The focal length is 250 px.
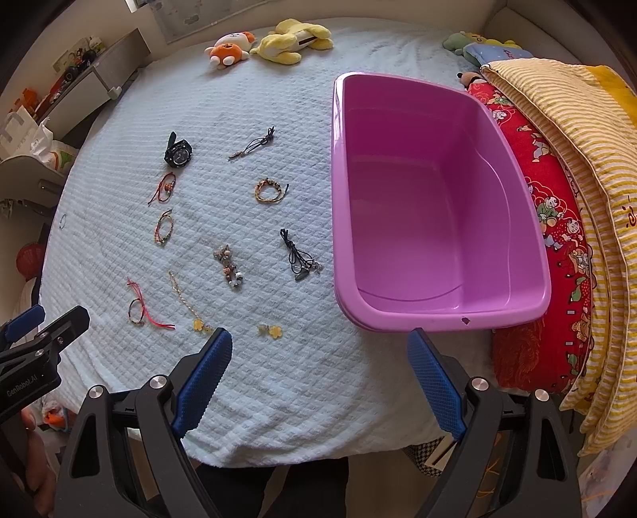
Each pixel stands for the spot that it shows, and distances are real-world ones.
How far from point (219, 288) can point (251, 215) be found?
140 mm

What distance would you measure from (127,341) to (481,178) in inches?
27.99

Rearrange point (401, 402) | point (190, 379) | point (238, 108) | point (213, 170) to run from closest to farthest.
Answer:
point (190, 379), point (401, 402), point (213, 170), point (238, 108)

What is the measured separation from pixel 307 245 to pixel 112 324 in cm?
44.9

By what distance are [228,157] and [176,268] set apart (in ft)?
0.839

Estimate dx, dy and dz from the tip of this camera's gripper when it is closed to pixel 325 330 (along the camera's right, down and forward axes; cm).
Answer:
(0.7, 5.3, 23.9)

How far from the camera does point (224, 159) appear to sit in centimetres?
45.6

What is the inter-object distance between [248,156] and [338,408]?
0.498 m

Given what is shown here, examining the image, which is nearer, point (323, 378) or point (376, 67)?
point (323, 378)

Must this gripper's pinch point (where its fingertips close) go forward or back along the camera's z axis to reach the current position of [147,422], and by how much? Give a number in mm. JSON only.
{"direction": "back", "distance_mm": 78}

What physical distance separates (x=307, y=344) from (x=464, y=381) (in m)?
0.305

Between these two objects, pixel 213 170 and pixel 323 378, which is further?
pixel 213 170

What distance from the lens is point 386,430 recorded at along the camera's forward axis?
0.319 meters

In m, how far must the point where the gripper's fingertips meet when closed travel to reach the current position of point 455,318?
0.128

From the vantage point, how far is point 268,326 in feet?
1.224

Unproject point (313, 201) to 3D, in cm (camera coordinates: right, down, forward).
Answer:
(-1.2, -12.5, 42.2)

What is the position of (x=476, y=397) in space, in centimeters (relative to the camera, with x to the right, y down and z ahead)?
(5.6, 4.5, 6.6)

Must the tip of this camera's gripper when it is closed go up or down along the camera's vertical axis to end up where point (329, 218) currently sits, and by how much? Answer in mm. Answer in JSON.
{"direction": "up", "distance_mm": 128}

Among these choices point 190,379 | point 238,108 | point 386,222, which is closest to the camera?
point 190,379

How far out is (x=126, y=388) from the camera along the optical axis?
1.114ft

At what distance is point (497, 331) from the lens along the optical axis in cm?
31.6

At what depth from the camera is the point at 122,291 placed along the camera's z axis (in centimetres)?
39.3

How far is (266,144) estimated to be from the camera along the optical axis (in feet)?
1.513

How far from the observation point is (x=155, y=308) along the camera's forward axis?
381 mm

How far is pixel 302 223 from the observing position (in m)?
0.413

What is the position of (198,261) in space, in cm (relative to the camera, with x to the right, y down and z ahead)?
(-21.8, -1.8, 40.2)
